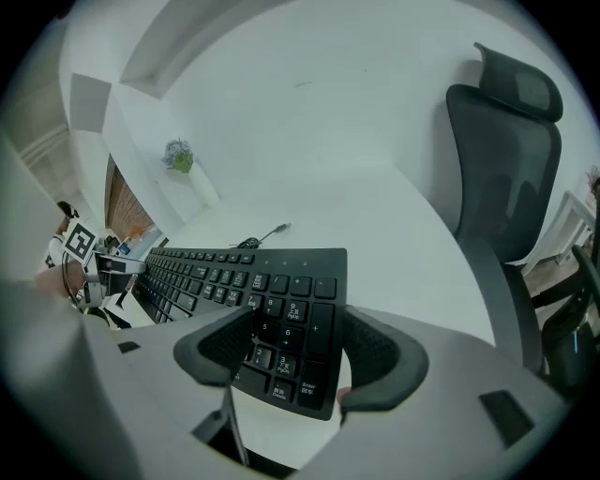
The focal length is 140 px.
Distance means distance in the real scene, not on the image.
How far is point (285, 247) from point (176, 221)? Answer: 0.627 meters.
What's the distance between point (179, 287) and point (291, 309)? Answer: 0.139 meters.
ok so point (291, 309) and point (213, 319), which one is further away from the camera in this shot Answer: Point (291, 309).
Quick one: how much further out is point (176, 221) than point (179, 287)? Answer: 0.393 meters.
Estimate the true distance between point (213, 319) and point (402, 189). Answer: 0.357 meters.
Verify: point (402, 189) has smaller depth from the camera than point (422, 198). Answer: No.
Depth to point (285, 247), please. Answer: 0.221 meters.
